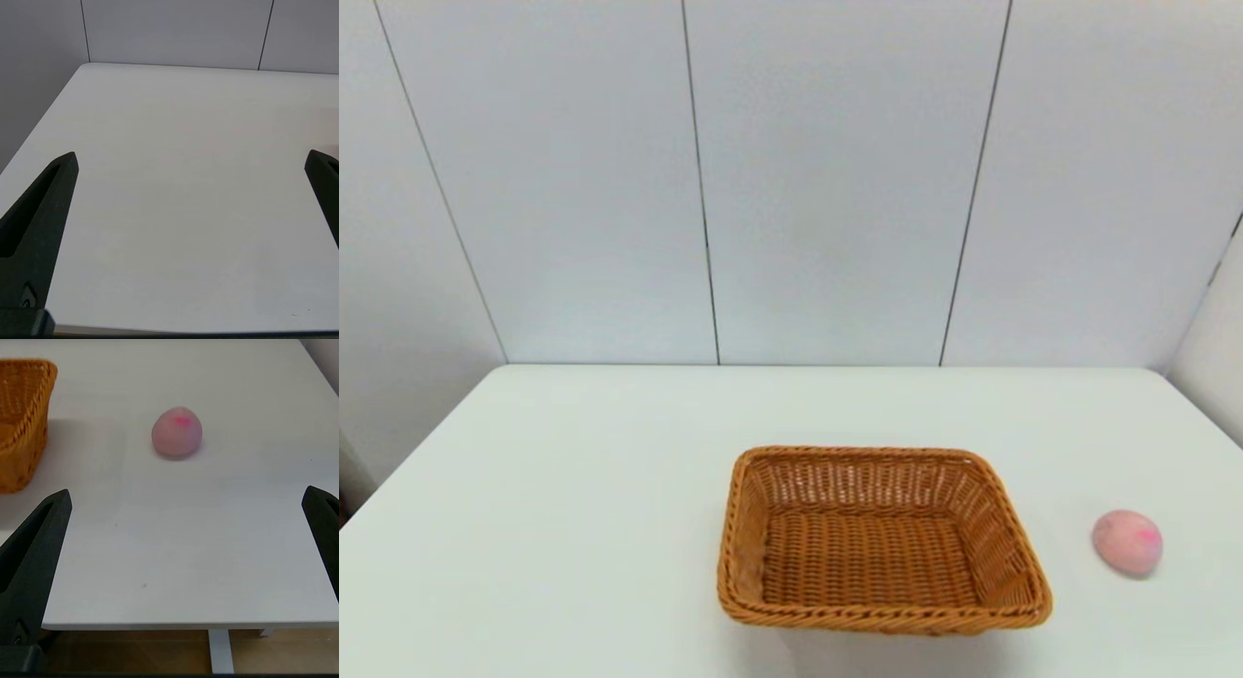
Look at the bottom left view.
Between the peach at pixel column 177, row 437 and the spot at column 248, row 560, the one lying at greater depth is the peach at pixel column 177, row 437.
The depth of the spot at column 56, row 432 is 41 cm.
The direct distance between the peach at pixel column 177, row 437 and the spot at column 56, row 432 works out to 18 cm.
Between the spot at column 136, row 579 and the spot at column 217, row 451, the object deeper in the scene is the spot at column 217, row 451.
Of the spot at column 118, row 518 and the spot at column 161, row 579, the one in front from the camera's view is the spot at column 161, row 579.
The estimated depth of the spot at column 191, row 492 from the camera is 35 cm.
